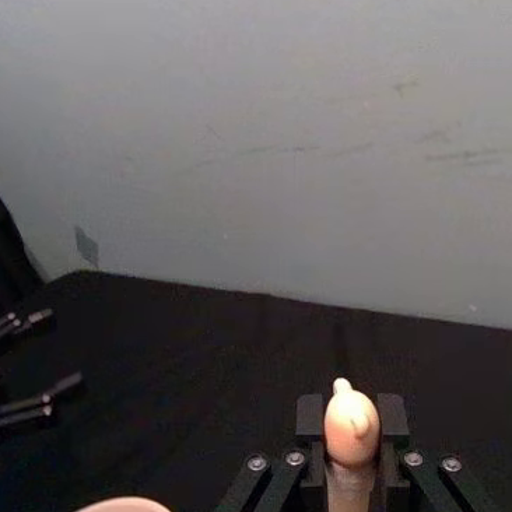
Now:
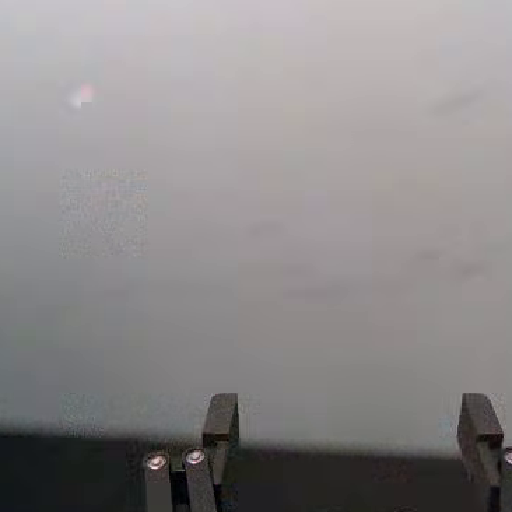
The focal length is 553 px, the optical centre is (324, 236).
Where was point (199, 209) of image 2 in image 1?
[337, 62]
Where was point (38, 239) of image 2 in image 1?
[174, 97]
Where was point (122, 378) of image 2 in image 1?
[253, 238]
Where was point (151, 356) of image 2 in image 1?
[282, 217]
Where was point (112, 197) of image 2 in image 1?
[247, 51]
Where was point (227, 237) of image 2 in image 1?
[366, 93]
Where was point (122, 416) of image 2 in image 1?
[252, 274]
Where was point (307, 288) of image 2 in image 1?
[450, 152]
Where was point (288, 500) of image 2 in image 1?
[415, 364]
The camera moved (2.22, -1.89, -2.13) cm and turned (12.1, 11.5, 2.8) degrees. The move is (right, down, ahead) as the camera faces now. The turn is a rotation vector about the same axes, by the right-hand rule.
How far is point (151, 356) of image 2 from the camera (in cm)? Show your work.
Same point in image 1: (282, 217)
Lens distortion: small
With the camera's turn undone = (282, 217) rotated by (-12.1, -11.5, -2.8) degrees = (167, 342)
Parallax in x = 167 - 151 = 16 px
Pixels from centre = 167 - 324 = -157 px
Depth = (focal length * move right - pixels from centre * move ahead) / parallax = (553 * 2.22 - (-157) * (-2.13)) / 16 = (1227.66 - 334.41) / 16 = 893.25 / 16 = 55.8 cm
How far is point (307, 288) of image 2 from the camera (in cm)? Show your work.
Same point in image 1: (450, 152)
Lens distortion: small
With the camera's turn undone = (450, 152) rotated by (-12.1, -11.5, -2.8) degrees = (335, 267)
Parallax in x = 335 - 307 = 28 px
Pixels from centre = 335 - 324 = 11 px
Depth = (focal length * move right - pixels from centre * move ahead) / parallax = (553 * 2.22 - 11 * (-2.13)) / 28 = (1227.66 - (-23.43)) / 28 = 1251.09 / 28 = 44.7 cm
